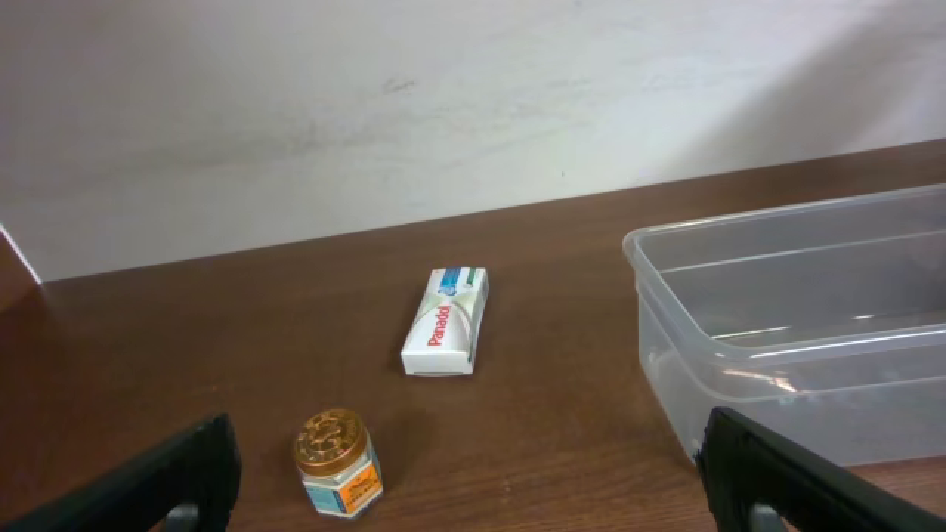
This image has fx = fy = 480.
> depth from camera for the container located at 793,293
The camera is 34.0 centimeters from the container located at 793,293.
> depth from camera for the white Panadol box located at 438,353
The camera is 35.0 centimeters from the white Panadol box located at 438,353.
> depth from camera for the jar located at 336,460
The camera is 24.7 centimeters from the jar located at 336,460.
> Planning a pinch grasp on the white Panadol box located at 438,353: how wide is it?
It's about 5.0 centimeters across.
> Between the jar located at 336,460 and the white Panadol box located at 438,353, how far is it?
11.8 centimeters or so.
